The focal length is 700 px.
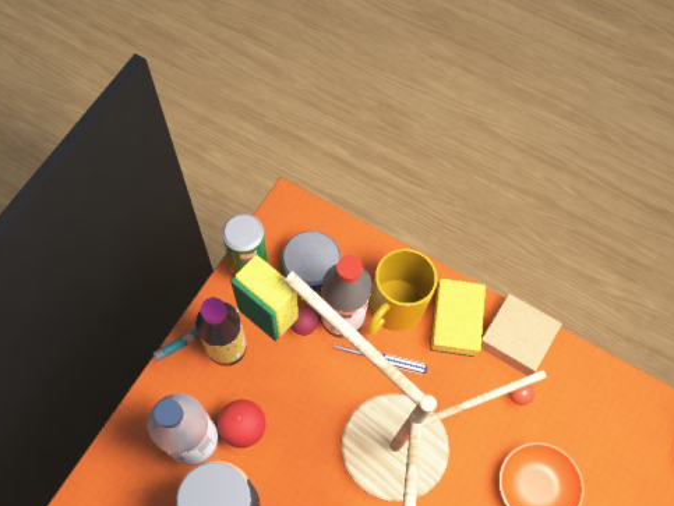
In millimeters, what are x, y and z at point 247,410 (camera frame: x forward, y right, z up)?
(876, -114, -201)

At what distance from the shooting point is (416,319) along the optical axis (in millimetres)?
965

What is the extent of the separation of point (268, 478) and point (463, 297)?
36.1 cm

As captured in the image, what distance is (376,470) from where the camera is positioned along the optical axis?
0.892 meters

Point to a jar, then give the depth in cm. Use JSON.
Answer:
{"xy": [218, 503], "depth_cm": 75.1}

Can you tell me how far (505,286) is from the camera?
1846 millimetres

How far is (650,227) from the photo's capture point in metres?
1.933

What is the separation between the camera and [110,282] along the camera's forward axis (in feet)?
4.124

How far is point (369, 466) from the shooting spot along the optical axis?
89.4cm

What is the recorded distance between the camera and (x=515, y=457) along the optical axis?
90.6cm

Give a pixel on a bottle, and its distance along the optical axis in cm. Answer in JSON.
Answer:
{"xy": [221, 332], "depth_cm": 84.6}

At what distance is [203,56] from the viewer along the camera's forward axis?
2112mm

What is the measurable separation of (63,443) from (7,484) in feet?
0.522

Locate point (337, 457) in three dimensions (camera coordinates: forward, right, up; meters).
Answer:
(0.910, 0.000, -0.272)

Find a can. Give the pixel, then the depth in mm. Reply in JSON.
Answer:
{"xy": [243, 240], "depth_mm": 888}
